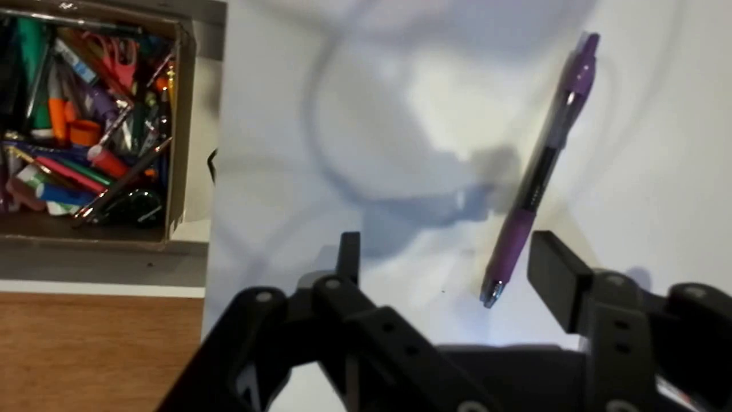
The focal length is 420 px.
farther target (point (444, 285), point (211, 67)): point (211, 67)
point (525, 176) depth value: 21.6 centimetres
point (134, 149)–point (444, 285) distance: 39.9 centimetres
